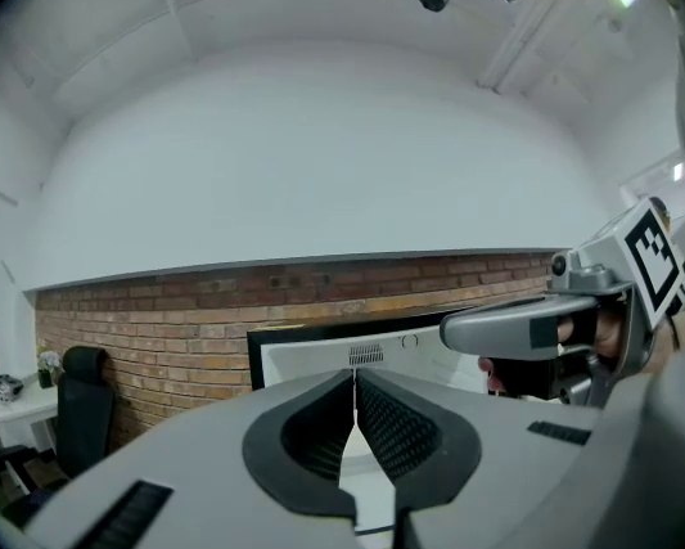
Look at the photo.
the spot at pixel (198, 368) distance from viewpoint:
61.9 cm
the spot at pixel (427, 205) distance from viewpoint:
66.0 cm
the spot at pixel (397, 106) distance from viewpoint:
75.4 cm
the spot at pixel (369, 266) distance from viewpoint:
73.9 cm
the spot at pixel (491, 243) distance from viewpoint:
65.6 cm
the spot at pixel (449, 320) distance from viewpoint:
12.8 cm
